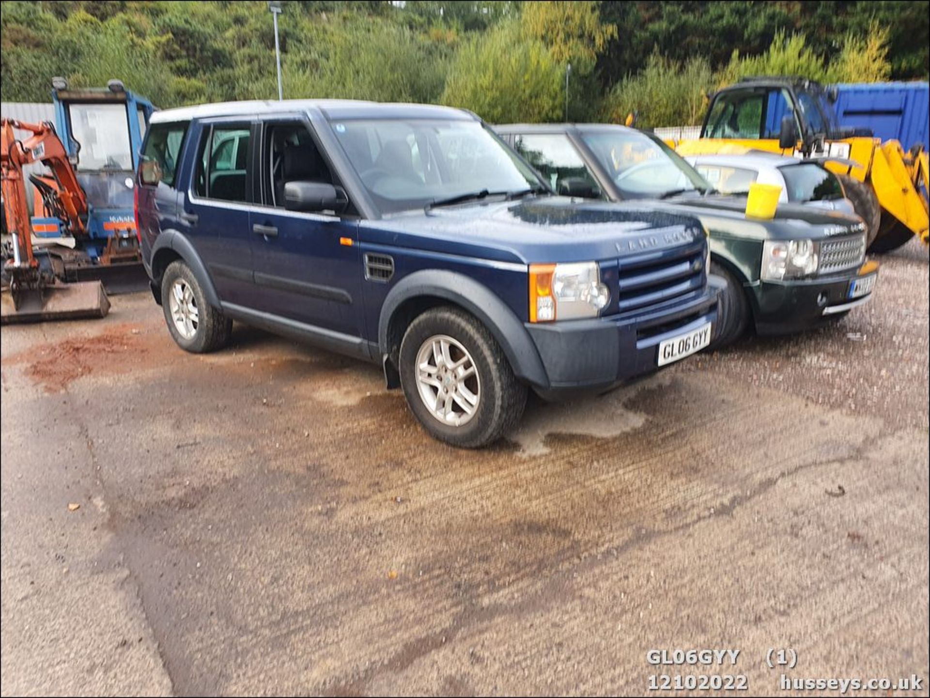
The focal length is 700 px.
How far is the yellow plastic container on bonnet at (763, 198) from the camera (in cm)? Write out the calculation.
Edge pixels: (763, 183), (763, 219)
Actual size ≈ 29.1 cm
Size in the image = 219 − 183 = 36 px
Distance from the camera = focal length × actual size ÷ size in the image = 700 × 29.1 ÷ 36 = 565.8 cm
